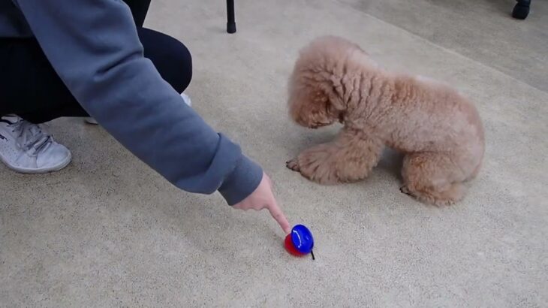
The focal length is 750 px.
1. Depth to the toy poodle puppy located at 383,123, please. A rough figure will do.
about 136 cm
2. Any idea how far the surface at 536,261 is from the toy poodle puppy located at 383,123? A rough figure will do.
about 36 cm
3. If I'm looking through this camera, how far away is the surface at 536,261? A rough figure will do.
about 131 cm
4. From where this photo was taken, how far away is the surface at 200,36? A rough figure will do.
about 186 cm
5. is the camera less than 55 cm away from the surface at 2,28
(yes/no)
no
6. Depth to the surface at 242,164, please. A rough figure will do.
about 104 cm
